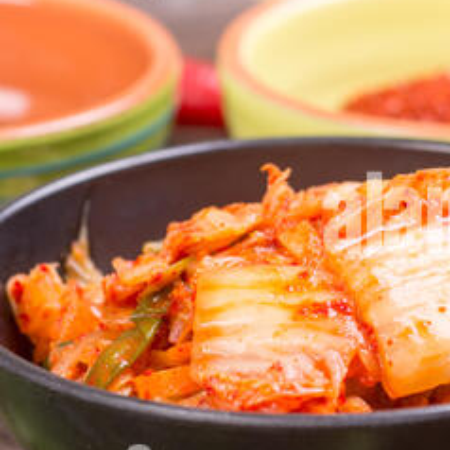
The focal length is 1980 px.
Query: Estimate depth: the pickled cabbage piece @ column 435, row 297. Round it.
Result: Around 35 cm
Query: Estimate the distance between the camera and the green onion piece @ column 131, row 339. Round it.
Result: Around 36 cm
